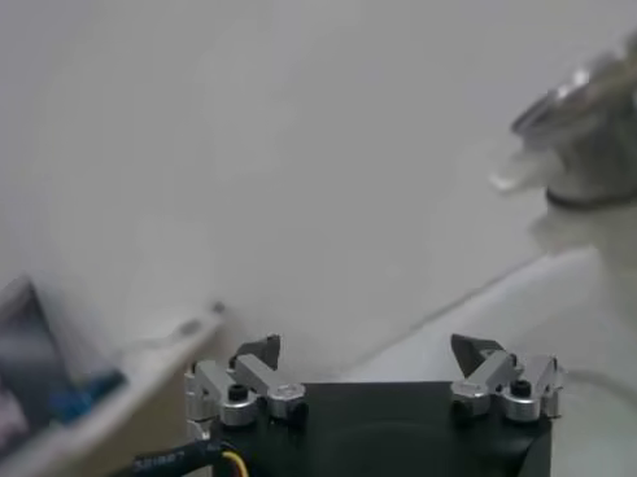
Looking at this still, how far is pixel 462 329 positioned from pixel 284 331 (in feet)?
0.994

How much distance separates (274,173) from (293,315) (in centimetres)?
24.2

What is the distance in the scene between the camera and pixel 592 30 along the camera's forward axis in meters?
0.566

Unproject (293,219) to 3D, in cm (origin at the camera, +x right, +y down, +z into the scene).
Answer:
(-3.9, -3.0, 70.0)

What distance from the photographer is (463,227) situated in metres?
0.654

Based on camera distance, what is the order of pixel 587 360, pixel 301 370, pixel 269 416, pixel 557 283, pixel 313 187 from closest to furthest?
1. pixel 269 416
2. pixel 587 360
3. pixel 557 283
4. pixel 313 187
5. pixel 301 370

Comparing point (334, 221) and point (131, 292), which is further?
point (131, 292)

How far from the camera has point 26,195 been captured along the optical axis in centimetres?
78.1

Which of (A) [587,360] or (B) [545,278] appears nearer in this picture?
(A) [587,360]

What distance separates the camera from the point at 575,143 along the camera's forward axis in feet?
0.889

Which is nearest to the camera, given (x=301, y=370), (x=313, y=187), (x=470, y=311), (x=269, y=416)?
(x=269, y=416)

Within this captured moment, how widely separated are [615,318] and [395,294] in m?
0.336

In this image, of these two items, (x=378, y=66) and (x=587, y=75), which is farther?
(x=378, y=66)

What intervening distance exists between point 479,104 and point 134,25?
550 mm

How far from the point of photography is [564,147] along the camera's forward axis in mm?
281

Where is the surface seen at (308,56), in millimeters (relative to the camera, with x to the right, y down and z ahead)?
(-15, -274, 646)

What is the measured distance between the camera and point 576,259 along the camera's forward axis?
555 millimetres

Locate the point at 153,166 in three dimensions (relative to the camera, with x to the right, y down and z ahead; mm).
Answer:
(-273, -119, 726)

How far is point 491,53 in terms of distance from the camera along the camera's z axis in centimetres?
59.7

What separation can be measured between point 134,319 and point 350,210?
44.5 centimetres

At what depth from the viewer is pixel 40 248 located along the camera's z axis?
796 millimetres

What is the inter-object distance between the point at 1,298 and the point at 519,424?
0.960 m

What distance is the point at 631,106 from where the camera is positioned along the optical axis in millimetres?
229
